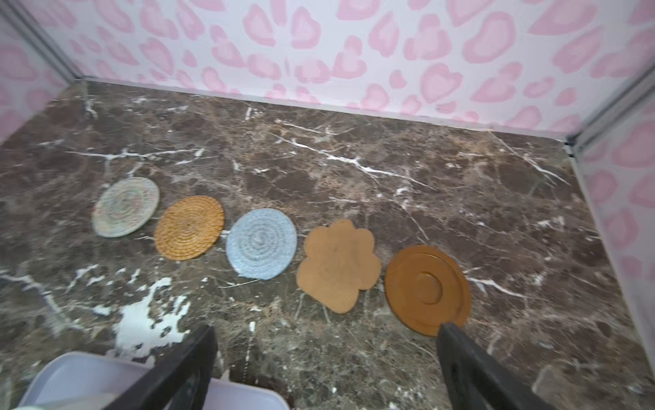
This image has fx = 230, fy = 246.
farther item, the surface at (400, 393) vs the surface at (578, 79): The surface at (578, 79)
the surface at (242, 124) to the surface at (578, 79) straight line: 61.1 centimetres
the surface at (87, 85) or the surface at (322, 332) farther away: The surface at (87, 85)
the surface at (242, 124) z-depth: 48.1 centimetres
